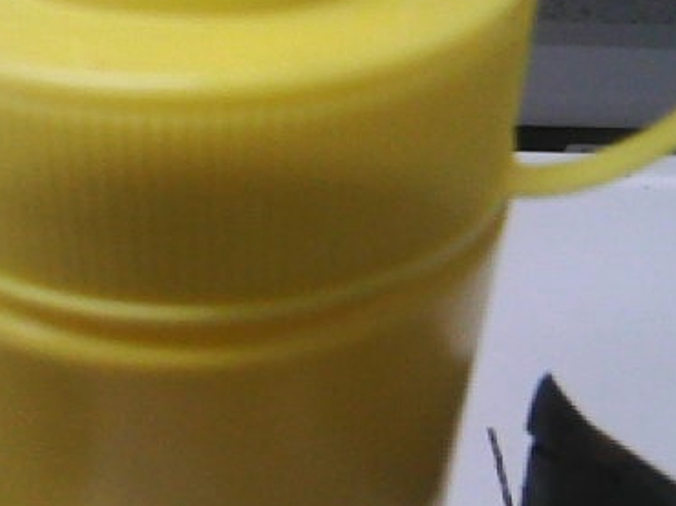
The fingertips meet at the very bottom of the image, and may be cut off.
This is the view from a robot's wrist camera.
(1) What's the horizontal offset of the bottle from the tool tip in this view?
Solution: It comes to 0.4 cm to the left.
